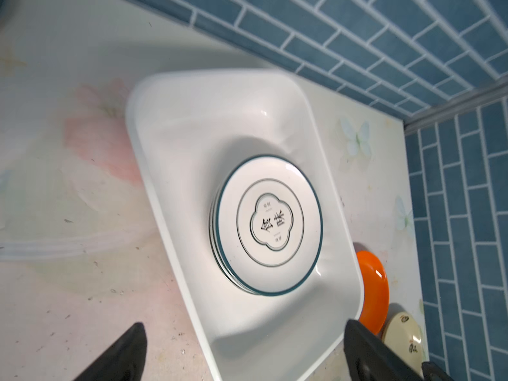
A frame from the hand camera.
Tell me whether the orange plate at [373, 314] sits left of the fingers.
No

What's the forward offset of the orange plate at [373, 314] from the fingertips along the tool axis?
22.9 cm

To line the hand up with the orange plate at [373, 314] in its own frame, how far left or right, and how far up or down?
Right by 26.1 cm, down by 28.5 cm

